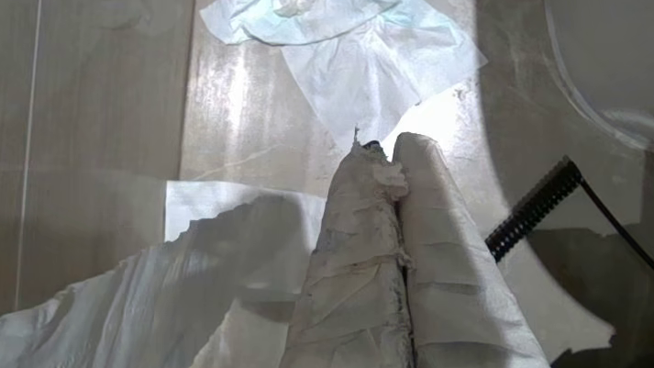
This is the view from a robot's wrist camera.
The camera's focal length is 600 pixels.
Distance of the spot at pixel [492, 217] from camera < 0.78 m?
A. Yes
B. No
A.
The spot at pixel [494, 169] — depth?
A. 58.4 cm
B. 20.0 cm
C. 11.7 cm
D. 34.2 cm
A.
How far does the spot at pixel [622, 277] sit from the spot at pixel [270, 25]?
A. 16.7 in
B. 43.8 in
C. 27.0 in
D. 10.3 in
A.
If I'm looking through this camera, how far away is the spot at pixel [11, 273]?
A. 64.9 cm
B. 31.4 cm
B.
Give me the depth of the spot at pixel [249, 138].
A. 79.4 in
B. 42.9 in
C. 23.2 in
C.
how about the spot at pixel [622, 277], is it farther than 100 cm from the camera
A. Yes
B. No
B.
